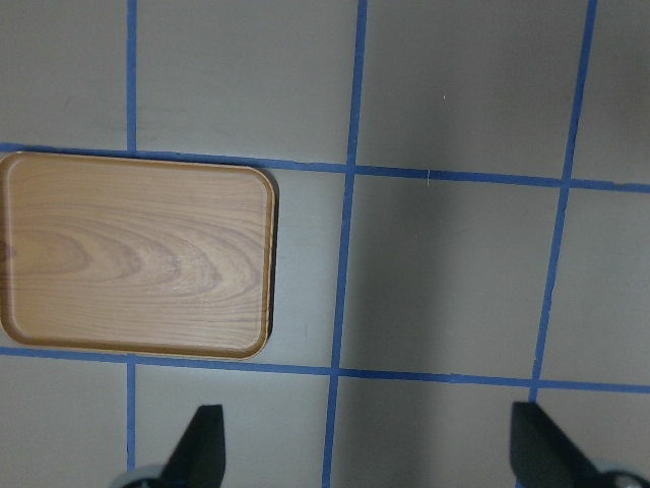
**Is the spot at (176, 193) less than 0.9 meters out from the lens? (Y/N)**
Y

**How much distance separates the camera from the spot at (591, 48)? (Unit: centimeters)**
50.3 centimeters.

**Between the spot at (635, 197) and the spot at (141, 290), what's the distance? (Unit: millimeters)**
They're about 571 millimeters apart.

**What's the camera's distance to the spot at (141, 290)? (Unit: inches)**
Somewhere near 21.3 inches.

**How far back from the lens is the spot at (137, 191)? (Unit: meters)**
Roughly 0.523 meters from the viewpoint.

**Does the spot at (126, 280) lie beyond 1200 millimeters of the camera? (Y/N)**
N

